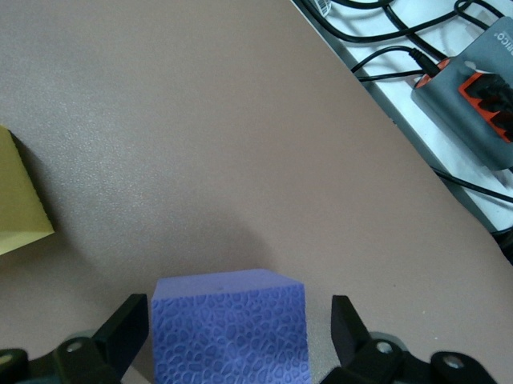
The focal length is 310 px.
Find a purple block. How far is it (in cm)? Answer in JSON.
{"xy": [228, 327], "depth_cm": 11.9}
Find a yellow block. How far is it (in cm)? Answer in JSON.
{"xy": [24, 220], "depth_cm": 13.0}
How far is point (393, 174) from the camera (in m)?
0.22
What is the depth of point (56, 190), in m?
0.16
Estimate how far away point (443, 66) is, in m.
0.23
